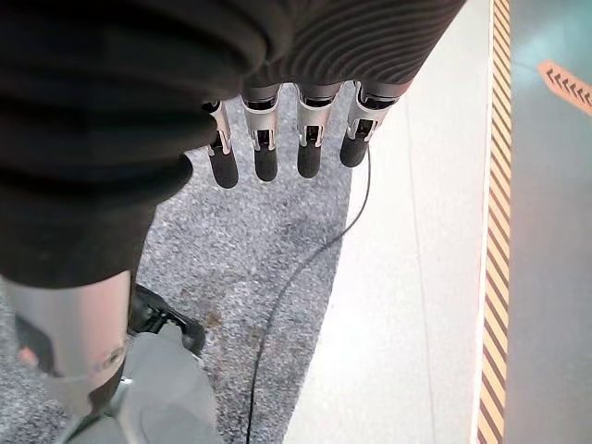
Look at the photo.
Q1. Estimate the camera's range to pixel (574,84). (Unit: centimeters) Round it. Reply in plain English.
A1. Pixel (574,84) is at a depth of 111 cm.

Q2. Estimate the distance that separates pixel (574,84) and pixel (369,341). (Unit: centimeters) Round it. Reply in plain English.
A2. The 3D distance between pixel (574,84) and pixel (369,341) comes to 134 cm.

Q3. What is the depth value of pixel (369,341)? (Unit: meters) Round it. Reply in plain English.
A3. Seen from the camera, pixel (369,341) lies at a depth of 0.62 m.

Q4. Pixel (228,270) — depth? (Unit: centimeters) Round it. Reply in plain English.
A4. Pixel (228,270) appears at a camera distance of 56 cm.

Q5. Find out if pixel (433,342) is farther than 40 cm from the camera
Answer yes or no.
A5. Yes

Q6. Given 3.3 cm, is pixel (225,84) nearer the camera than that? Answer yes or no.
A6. No

